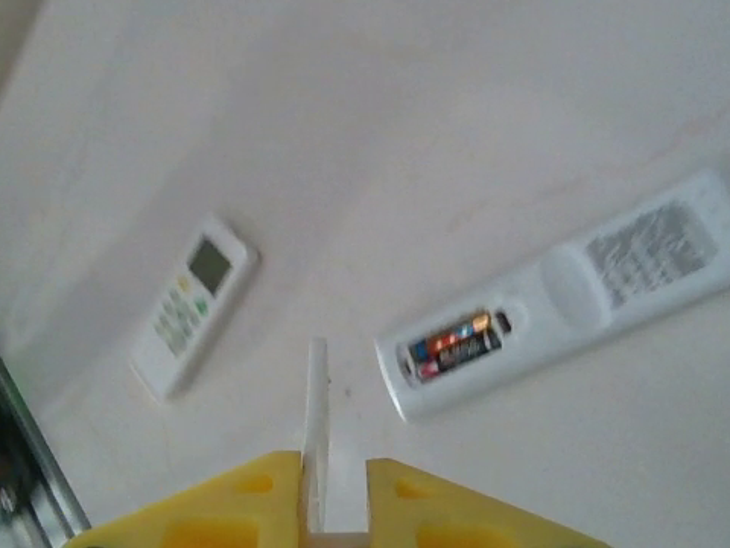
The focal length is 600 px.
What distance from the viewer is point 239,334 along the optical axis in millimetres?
400

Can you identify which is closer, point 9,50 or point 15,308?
point 15,308

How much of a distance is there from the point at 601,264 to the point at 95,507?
0.41 meters

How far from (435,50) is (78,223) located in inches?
13.98

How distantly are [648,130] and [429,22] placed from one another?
144 mm

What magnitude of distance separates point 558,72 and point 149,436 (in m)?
0.36

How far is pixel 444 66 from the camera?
346 mm

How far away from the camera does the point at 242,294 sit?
40.4cm

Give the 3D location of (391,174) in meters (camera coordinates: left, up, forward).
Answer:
(-0.015, 0.059, 0.355)

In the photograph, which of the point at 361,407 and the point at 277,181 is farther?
the point at 277,181

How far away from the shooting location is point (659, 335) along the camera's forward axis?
0.887 ft

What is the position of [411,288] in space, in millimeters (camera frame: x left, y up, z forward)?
(-26, -8, 338)

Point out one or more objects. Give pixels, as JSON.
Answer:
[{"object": "thin white plate", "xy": [315, 399]}]

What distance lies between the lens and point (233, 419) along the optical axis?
392 millimetres

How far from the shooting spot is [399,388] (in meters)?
0.31

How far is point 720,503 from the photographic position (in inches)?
9.84

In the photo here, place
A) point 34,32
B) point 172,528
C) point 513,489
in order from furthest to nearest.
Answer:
1. point 34,32
2. point 513,489
3. point 172,528

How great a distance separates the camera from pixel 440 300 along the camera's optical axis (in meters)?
0.33
